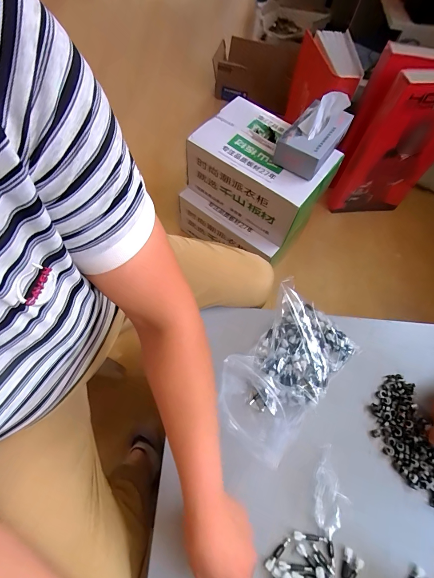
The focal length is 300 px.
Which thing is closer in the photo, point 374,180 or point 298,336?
point 298,336

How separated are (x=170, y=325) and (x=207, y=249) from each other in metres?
0.257

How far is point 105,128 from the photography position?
0.194 m

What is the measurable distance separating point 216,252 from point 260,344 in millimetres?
181

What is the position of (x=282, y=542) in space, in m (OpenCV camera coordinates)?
(0.088, 0.342, 0.407)

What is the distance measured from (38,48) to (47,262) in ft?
0.415

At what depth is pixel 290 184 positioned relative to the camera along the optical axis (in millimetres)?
781

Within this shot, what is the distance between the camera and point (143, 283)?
26.5 cm

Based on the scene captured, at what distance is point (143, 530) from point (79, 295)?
42.0cm

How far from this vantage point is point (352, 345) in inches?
20.83

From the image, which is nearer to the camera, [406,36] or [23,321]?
[23,321]

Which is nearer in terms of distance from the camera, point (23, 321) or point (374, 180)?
point (23, 321)

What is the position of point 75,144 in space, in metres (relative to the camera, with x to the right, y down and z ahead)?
(-0.085, -0.086, 0.180)

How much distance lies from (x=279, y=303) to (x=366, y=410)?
223mm

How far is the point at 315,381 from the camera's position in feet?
1.552

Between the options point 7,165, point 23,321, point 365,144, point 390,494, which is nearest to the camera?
point 7,165

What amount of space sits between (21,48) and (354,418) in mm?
568

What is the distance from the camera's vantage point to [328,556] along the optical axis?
15.85 inches

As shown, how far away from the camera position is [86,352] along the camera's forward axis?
0.420 metres

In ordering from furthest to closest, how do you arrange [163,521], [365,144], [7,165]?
[365,144]
[163,521]
[7,165]

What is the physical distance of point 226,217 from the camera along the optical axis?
963mm

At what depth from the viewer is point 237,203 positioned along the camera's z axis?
2.960 feet

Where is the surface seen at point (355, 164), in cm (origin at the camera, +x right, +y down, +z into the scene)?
(52.8, -47.5, 114.2)
